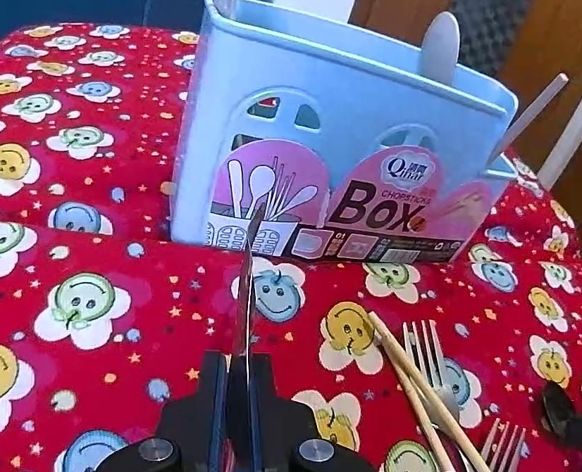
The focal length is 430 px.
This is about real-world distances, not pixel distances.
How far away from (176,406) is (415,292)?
17.0 centimetres

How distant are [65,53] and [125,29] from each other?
0.09m

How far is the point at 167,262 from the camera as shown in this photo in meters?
0.20

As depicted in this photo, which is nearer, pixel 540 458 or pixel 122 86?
pixel 540 458

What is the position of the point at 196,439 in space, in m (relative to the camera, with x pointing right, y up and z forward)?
(-0.019, -0.043, 0.082)

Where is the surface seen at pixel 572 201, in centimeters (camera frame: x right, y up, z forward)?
(95.7, 12.3, 124.7)

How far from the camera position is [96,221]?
0.22 m

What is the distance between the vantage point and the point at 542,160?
141.8 centimetres

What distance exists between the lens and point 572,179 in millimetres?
1261

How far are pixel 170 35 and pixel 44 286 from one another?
349 mm

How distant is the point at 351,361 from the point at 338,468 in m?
0.12

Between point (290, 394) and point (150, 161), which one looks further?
point (150, 161)

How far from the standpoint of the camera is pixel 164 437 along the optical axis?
0.271 feet

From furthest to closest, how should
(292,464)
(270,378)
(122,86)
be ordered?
1. (122,86)
2. (270,378)
3. (292,464)

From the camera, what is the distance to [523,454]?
17.2 cm

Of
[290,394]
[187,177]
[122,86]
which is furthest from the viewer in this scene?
[122,86]

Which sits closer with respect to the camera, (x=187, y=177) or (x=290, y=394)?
(x=290, y=394)

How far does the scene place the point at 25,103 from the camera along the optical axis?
0.25 m

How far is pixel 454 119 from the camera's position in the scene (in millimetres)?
187

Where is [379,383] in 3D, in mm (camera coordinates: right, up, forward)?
(40, -65, 184)

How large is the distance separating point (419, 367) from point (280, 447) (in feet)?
0.42

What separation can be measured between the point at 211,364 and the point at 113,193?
0.535 ft

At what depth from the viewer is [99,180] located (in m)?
0.23
